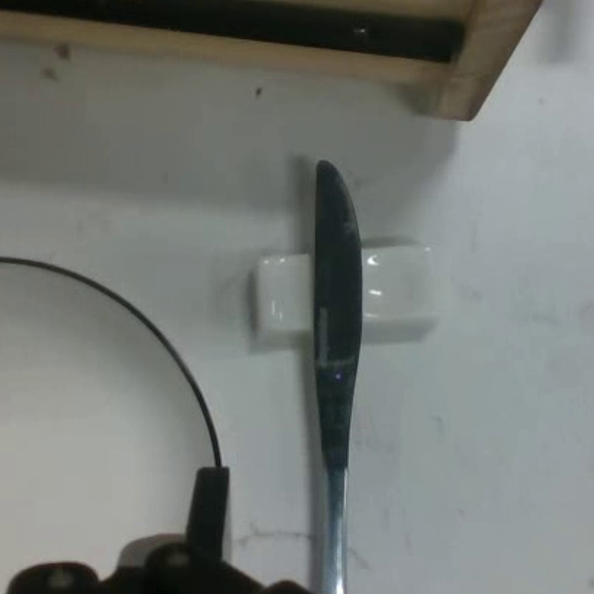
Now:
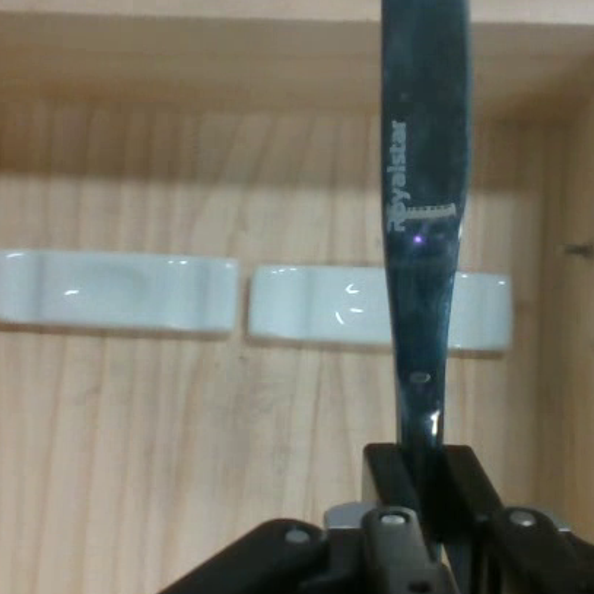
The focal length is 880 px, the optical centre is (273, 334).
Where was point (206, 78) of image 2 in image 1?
out of view
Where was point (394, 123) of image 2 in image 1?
moved
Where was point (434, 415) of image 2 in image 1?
moved
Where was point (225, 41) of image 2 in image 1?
out of view
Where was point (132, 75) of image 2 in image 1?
out of view
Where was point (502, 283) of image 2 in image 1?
out of view
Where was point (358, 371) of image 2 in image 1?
out of view
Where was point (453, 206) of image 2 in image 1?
moved
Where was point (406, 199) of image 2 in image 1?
moved
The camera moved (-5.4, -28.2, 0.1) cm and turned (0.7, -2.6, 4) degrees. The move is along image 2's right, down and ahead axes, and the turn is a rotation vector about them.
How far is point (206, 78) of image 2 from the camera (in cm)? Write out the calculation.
Match in image 1: out of view, so can't triangulate
Depth by eye: about 37.5 cm
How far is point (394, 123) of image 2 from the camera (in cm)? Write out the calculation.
Match in image 1: it moved, so can't triangulate
Depth by eye: about 17.2 cm
